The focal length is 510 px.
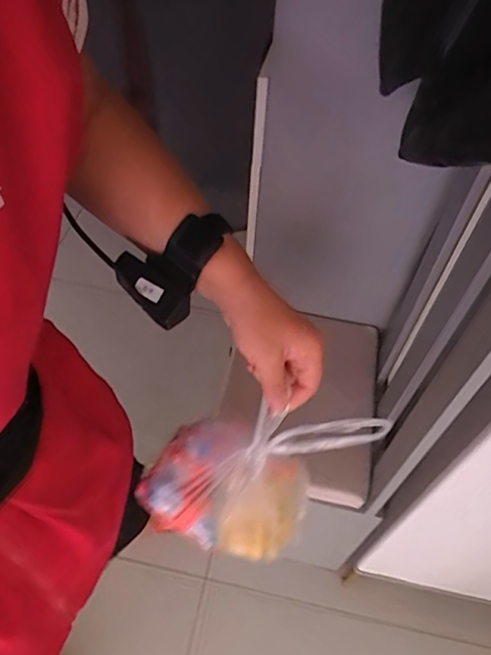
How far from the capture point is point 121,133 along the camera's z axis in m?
0.388

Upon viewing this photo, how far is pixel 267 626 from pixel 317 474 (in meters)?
0.553

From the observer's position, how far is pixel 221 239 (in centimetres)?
41.3

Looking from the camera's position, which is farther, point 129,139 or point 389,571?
point 389,571

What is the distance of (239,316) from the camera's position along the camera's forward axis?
408 mm

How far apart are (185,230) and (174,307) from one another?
0.205ft

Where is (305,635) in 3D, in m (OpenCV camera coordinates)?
(0.138, 0.707, 1.163)

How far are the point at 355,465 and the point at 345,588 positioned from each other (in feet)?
1.641

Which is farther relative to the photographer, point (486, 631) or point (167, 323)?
point (486, 631)

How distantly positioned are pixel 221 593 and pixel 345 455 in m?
0.578

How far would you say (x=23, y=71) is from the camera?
0.226 meters

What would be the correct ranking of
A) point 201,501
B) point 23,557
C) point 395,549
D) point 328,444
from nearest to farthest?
1. point 23,557
2. point 328,444
3. point 201,501
4. point 395,549

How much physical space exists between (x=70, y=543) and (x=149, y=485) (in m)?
0.268

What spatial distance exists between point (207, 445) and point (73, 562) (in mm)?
236

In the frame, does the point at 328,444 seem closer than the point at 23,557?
No

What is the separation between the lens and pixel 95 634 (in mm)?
1210

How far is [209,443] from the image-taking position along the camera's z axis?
2.076ft

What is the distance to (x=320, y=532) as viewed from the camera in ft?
4.100

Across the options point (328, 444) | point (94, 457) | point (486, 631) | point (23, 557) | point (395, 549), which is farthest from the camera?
point (486, 631)

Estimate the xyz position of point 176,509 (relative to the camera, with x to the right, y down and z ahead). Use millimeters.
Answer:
(-91, 241, 669)

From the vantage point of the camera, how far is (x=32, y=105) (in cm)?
23.3

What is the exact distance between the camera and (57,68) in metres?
0.241

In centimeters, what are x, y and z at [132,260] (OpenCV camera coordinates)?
(-9.4, -5.6, 42.2)
